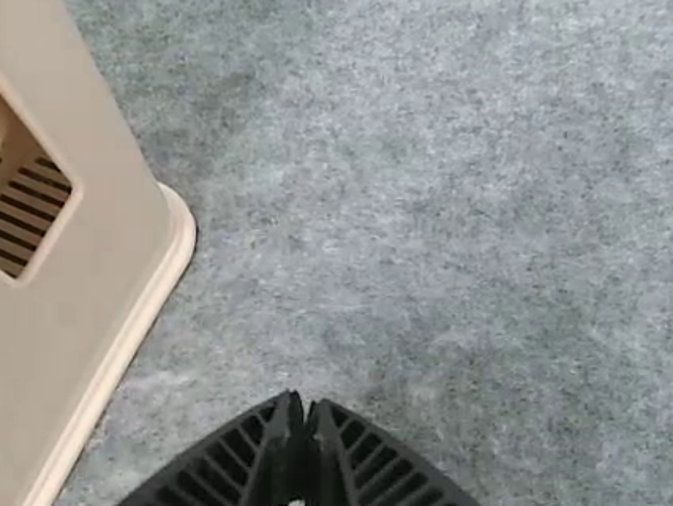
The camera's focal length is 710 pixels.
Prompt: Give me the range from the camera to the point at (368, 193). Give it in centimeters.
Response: About 20.3 cm.

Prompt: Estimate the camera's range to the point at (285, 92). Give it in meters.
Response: About 0.220 m.

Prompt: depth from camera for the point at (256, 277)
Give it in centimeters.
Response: About 19.5 cm.

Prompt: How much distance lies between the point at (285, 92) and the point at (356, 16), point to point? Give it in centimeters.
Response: About 3.5 cm.

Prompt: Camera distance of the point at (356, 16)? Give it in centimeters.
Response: About 23.1 cm.

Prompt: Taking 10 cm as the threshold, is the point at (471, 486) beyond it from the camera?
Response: Yes.

